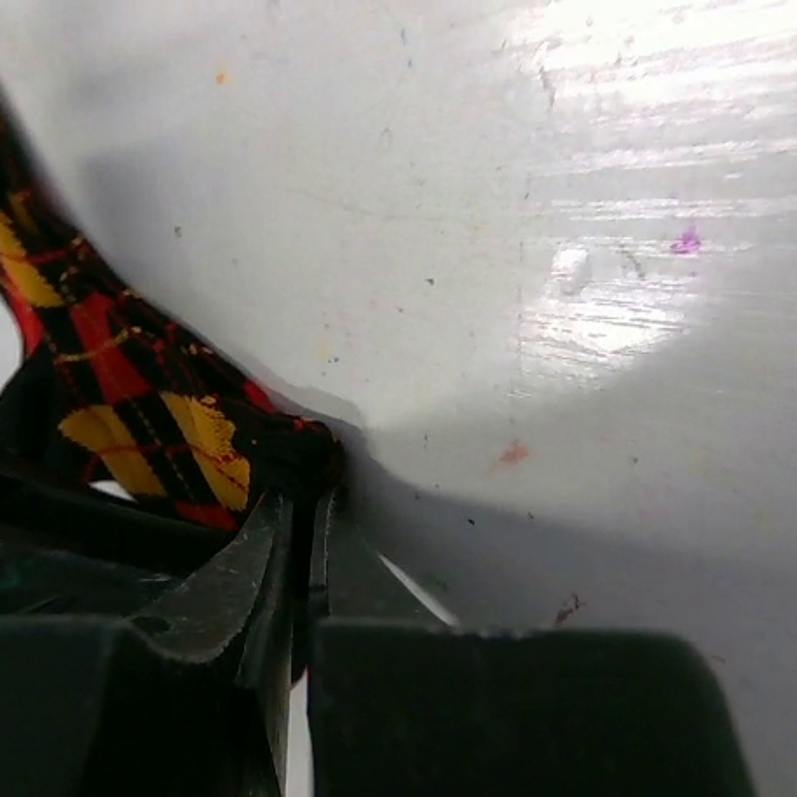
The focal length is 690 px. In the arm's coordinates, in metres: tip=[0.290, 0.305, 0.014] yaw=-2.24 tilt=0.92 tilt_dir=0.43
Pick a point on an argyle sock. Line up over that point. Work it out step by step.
Argyle sock: pixel (121, 396)
Where the gripper would land: (333, 488)
Offset right in the picture ≈ -0.083 m
Offset up in the picture ≈ -0.006 m (measured parallel to the ground, though from here the point appears above the landing spot)
Picture right, in the arm's axes = (cos(yaw), sin(yaw)) = (cos(-2.24), sin(-2.24)) = (-0.620, -0.784)
Picture up, in the arm's axes = (-sin(yaw), cos(yaw)) = (0.784, -0.620)
Move = offset right × picture right + offset up × picture up = -0.083 × (-0.620, -0.784) + (-0.006) × (0.784, -0.620) = (0.047, 0.069) m
Goal = tip + move = (0.290, 0.305) + (0.047, 0.069) = (0.337, 0.374) m
Length of the move = √(0.047² + 0.069²) = 0.083 m
Lined up already (within 0.02 m)? 0.083 ≥ 0.02, so no
